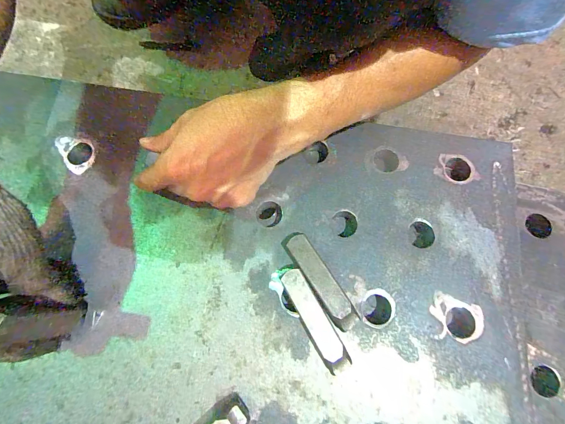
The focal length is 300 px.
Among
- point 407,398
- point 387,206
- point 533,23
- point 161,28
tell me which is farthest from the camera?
point 161,28

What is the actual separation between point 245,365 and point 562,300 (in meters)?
0.290

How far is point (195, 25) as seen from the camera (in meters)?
0.490

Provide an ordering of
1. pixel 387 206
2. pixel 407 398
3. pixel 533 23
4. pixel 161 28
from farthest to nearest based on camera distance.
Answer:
pixel 161 28 > pixel 387 206 > pixel 407 398 > pixel 533 23

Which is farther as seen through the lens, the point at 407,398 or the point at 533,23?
the point at 407,398

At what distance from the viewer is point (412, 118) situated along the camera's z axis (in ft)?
1.558

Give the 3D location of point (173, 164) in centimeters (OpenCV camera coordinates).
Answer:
(-7.8, -3.4, 21.5)

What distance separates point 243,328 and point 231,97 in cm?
18.6

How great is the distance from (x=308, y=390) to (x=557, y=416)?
0.681ft

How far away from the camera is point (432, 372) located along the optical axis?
24.3 cm

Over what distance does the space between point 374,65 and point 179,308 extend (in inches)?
10.12

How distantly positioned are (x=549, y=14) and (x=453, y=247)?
7.09 inches

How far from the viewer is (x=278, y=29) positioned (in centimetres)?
29.8

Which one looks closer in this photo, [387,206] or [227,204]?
[227,204]

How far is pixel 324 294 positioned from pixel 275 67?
0.783ft

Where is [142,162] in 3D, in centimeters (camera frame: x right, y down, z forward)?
(-14.0, -5.0, 30.1)

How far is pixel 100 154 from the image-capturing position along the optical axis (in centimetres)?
30.3

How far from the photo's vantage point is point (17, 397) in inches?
9.84

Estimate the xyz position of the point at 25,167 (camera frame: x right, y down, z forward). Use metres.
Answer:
(-0.255, -0.045, 0.302)

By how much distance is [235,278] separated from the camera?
0.882ft

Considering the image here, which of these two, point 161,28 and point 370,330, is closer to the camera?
point 370,330

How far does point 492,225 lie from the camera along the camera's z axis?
27.1 cm

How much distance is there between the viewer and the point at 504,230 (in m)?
0.271
